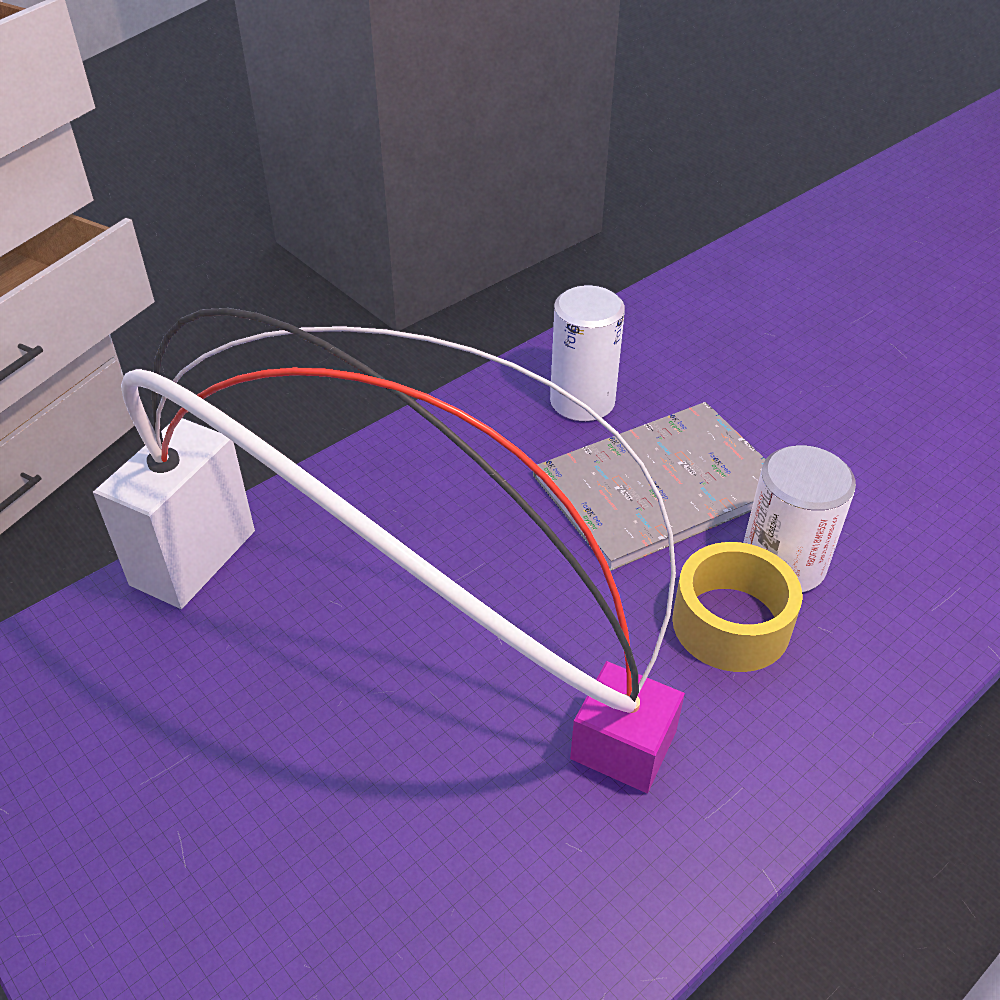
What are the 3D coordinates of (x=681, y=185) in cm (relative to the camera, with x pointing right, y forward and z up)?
(45.9, 263.6, 79.5)

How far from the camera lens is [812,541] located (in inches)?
32.98

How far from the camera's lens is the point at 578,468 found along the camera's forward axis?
97.8cm

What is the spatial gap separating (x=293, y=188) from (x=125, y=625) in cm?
158.5

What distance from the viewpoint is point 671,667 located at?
2.741 feet

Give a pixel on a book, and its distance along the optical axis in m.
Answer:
(683, 471), 0.975 m

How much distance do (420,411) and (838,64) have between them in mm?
3014

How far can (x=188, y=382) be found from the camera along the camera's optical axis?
2079mm

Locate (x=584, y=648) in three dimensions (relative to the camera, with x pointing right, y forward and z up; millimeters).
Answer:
(69, 849, -121)

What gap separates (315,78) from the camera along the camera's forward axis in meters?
1.960

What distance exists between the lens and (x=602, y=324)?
960 mm

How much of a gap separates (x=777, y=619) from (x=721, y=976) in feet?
2.221

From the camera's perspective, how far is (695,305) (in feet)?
3.896

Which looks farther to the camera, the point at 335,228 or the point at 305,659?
the point at 335,228

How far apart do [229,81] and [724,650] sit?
2791mm

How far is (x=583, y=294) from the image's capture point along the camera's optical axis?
98.9 cm

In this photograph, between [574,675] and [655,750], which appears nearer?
[574,675]

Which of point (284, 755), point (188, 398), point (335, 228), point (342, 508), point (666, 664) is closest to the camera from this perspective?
point (342, 508)
